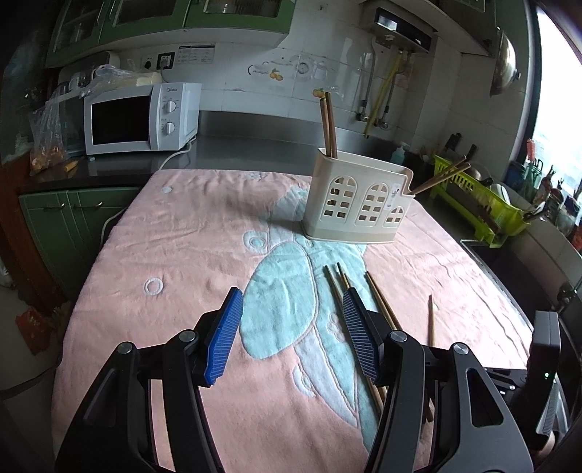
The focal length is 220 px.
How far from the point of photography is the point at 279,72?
0.861 m

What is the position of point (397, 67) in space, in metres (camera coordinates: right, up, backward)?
(0.568, 0.917, -0.869)

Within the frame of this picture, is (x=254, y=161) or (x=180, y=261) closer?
(x=180, y=261)

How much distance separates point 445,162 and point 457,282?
2.090 ft

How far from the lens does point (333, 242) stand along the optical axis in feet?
1.273

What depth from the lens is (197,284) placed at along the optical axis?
25.6 cm

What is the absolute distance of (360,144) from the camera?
3.779 ft

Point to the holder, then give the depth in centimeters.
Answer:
(360, 204), 35.3 centimeters

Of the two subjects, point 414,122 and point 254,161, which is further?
point 414,122

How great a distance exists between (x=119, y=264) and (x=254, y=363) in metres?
0.227

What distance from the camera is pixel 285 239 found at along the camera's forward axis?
0.368 metres

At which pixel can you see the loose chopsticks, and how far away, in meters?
[378, 295], 0.299 meters

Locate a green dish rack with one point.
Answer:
(480,204)

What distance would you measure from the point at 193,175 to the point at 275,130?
2.131 feet

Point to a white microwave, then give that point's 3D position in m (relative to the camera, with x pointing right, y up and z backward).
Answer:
(138, 120), at (-0.527, 0.391, -0.555)

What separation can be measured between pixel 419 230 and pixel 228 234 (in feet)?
1.472

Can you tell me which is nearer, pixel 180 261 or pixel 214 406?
pixel 214 406

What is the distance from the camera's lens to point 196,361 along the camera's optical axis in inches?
2.61

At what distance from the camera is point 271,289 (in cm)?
27.7

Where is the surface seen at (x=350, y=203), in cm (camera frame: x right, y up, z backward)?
(9.2, 5.1, -35.0)

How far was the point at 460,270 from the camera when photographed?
395 millimetres
